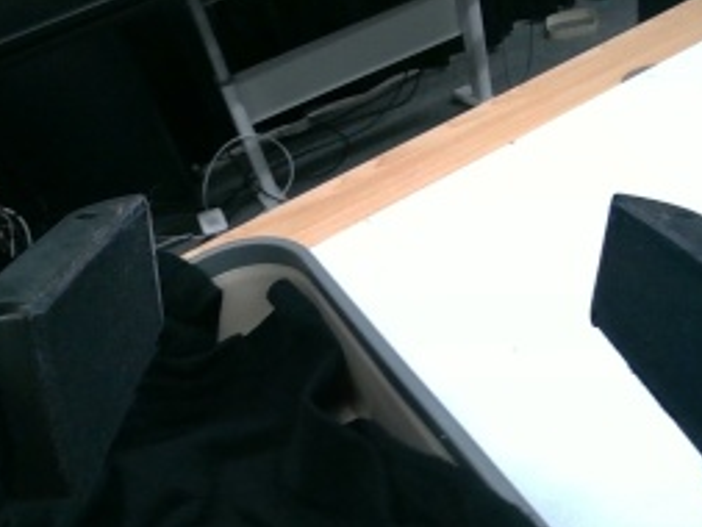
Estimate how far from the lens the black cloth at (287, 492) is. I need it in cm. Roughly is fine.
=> Around 23 centimetres
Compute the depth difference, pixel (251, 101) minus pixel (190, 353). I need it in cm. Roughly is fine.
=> Around 136 centimetres
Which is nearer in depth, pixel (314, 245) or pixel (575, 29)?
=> Pixel (314, 245)
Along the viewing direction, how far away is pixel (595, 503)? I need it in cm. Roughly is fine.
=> Around 22 centimetres
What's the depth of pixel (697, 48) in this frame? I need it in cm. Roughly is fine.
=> Around 45 centimetres
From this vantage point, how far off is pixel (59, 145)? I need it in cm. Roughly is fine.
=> Around 155 centimetres
